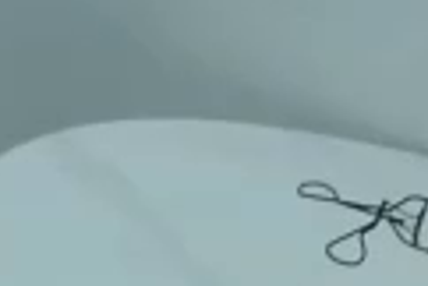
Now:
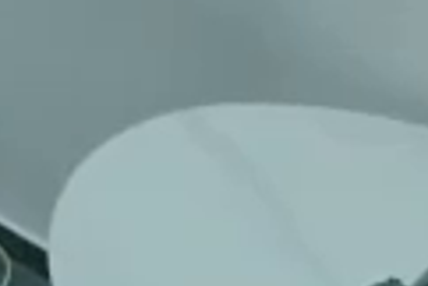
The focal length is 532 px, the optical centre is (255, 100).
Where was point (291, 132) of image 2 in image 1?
[169, 149]
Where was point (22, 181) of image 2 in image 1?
out of view
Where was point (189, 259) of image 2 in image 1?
out of view
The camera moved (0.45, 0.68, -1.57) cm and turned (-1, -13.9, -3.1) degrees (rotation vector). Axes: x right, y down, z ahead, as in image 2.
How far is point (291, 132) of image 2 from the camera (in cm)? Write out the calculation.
In image 1: (169, 149)
Lens distortion: small
Without the rotation = (169, 149) rotated by (1, 13.9, 3.1) degrees = (297, 138)
Shift in x = 297 - 291 = 6 px, too small to triangulate
Estimated depth ~ 66.8 cm
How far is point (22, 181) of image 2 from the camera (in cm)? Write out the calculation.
In image 1: out of view, so can't triangulate
Estimated depth ~ 125.1 cm
